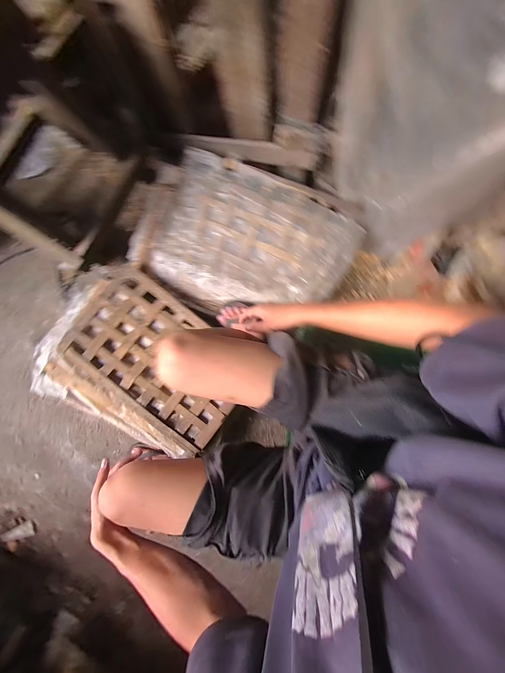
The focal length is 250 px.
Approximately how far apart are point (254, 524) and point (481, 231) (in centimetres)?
84.1

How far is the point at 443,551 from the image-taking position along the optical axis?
0.162 meters

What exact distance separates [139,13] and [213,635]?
1.006 metres

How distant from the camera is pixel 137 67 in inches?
23.83

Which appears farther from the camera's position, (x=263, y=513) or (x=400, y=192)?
(x=400, y=192)

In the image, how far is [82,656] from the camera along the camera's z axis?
0.744 m

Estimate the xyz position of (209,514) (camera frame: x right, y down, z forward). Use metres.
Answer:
(-0.062, 0.254, 0.352)

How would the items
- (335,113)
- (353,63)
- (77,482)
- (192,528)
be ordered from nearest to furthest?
1. (192,528)
2. (353,63)
3. (335,113)
4. (77,482)

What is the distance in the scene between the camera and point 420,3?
0.322 m

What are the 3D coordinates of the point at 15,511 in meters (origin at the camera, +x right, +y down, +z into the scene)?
(-0.743, 0.547, 0.771)

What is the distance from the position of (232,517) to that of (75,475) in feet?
2.436

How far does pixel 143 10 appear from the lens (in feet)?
1.519

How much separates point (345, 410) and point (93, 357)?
70.3cm

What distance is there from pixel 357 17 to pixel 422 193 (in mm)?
353

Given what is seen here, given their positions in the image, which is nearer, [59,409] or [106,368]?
[106,368]

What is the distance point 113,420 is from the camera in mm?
754

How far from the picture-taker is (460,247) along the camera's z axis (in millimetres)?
658

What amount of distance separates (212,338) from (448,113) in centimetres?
56.4

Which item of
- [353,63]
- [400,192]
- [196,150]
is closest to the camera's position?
[353,63]

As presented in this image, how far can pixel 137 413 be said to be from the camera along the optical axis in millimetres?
700

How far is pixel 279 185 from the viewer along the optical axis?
0.682 meters

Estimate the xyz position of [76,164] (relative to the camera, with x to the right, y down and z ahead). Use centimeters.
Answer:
(-58.0, -56.6, 81.2)
